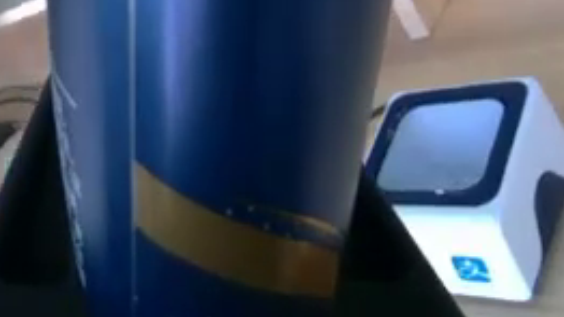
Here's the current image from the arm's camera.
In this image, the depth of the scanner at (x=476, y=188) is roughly 0.40 m.
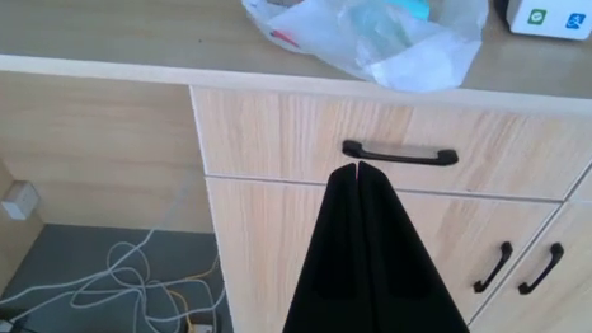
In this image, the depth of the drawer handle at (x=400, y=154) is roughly 0.47 m.
